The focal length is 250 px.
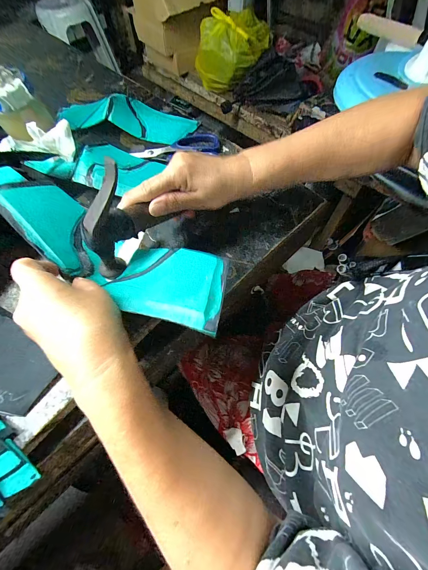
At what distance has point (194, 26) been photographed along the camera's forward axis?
88.7 cm

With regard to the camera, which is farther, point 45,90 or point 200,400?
point 45,90

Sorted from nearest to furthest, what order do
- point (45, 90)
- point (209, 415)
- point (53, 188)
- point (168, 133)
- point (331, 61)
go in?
point (53, 188) → point (168, 133) → point (209, 415) → point (45, 90) → point (331, 61)

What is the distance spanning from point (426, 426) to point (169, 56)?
4.388 ft

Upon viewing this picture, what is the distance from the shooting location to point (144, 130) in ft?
1.443

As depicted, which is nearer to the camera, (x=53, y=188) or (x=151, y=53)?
(x=53, y=188)

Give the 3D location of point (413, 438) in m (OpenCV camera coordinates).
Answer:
(0.124, 0.095, 0.155)

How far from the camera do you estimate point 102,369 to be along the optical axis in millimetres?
174

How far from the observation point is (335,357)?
26.9 cm

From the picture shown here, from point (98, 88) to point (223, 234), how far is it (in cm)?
48.4

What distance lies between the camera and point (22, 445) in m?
0.219

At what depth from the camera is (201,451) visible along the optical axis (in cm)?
20.9

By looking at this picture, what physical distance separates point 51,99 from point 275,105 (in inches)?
25.78

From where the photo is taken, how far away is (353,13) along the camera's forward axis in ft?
4.236

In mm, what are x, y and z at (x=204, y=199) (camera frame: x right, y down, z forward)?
(-10, -93, 274)

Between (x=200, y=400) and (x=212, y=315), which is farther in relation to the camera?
(x=200, y=400)

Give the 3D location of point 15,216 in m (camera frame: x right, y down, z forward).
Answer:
(-0.210, -0.073, 0.266)

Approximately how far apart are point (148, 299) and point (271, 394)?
213 millimetres

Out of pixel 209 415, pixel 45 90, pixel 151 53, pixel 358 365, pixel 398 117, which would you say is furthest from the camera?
pixel 151 53

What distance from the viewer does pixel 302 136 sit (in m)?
0.281

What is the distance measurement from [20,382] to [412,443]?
31.0 cm

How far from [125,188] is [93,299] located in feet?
0.748

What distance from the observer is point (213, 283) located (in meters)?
0.211
